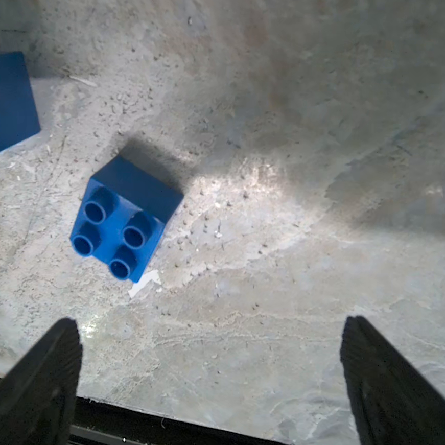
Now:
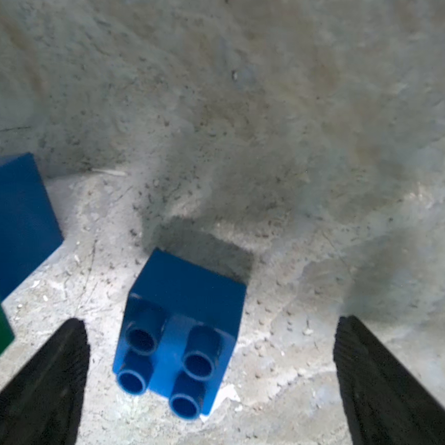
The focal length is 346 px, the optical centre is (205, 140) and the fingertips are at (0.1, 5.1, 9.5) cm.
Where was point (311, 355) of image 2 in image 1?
[218, 254]
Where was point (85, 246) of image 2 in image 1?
[56, 139]
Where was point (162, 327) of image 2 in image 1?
[111, 207]
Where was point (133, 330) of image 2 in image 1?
[88, 204]
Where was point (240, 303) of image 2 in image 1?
[171, 204]
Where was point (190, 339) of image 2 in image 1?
[131, 219]
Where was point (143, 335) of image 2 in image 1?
[95, 208]
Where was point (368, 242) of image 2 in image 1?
[270, 171]
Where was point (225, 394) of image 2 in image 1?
[150, 277]
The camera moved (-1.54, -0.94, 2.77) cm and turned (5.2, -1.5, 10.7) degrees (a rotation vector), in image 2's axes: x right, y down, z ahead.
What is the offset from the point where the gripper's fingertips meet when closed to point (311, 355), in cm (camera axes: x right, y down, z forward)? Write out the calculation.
Same point in image 1: (218, 254)
Lens distortion: small
With the camera's turn undone = (218, 254) rotated by (-5.2, 1.5, -10.7) degrees = (252, 285)
Shift in y = 285 - 355 = -70 px
Pixels from centre = 285 - 140 = 145 px
Depth = (focal length × move down - pixels from centre × move ahead) / shift = (346 × (-0.94) - 145 × 2.77) / (-70) = (-325.24 - 401.65) / (-70) = -726.89 / (-70) = 10.4 cm
Right of the camera ≈ 3.2 cm
Down from the camera ≈ 6.1 cm
From the fingertips = (right, down, depth) - fingertips = (3.2, 6.1, 10.4) - (0.1, 5.1, 9.5) = (3.1, 1.0, 0.9) cm
Between the fingers? maybe
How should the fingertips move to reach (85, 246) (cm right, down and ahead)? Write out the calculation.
Same point in image 1: (56, 139)
Lens distortion: small, but non-square pixels can throw off triangulation
Estimated depth ≈ 11.7 cm
Right of the camera ≈ -4.1 cm
Down from the camera ≈ 3.3 cm
From the fingertips = (right, down, depth) - fingertips = (-4.1, 3.3, 11.7) - (0.1, 5.1, 9.5) = (-4.2, -1.8, 2.2) cm
Between the fingers? no
